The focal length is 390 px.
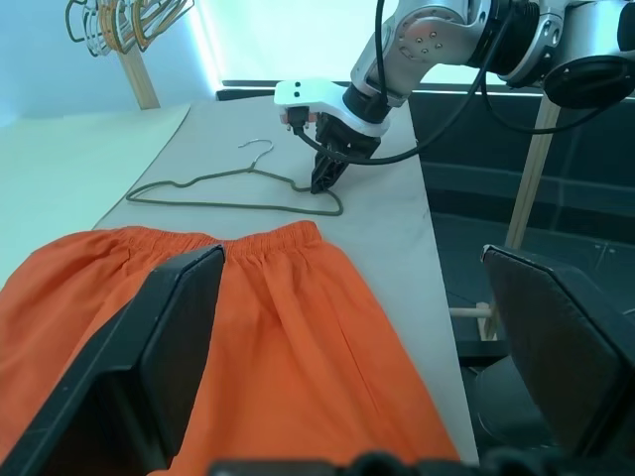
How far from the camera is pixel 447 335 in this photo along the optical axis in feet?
1.03

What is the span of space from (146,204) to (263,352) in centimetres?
31.1

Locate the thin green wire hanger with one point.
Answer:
(229, 204)

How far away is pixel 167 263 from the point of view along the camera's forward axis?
86 millimetres

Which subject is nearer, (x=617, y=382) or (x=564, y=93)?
(x=617, y=382)

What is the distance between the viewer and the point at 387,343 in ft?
0.91

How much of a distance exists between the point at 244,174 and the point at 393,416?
0.38m

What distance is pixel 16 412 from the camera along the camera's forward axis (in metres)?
0.27

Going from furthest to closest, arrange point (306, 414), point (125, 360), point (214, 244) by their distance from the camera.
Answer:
1. point (214, 244)
2. point (306, 414)
3. point (125, 360)

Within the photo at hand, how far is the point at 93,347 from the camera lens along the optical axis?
0.06 meters

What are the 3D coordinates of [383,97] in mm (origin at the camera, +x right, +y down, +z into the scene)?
(66, -139, 390)

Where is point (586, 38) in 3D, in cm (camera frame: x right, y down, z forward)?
(20.8, -15.4, 30.1)

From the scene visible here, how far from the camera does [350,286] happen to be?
0.31m

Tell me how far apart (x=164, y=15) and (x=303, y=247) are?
711mm

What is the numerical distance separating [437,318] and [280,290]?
0.13 metres

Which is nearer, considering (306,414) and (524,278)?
(524,278)

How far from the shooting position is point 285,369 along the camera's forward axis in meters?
0.28

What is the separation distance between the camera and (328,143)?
44.1 centimetres
